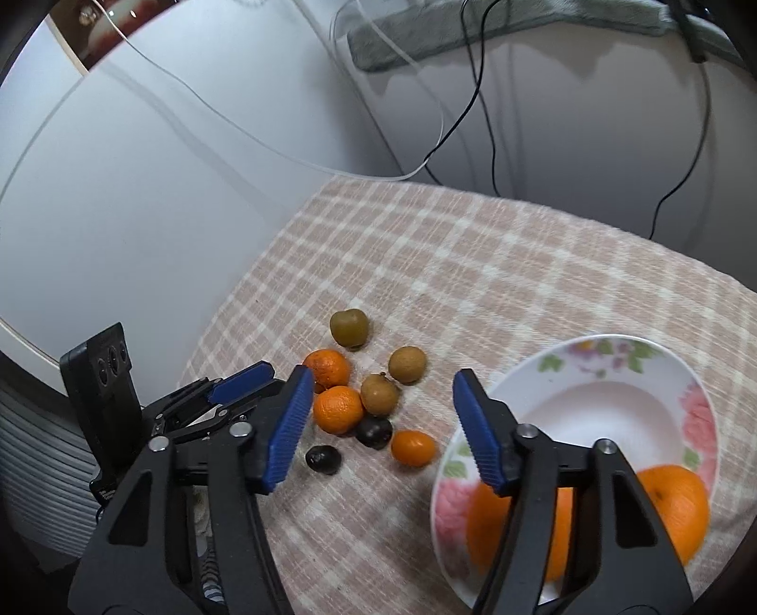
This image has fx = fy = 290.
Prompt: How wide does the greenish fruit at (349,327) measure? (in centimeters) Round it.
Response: 3cm

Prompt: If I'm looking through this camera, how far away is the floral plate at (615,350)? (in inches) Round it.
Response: 5in

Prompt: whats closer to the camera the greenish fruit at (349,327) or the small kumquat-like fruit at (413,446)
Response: The small kumquat-like fruit

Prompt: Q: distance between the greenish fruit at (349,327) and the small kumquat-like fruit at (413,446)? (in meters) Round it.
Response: 0.11m

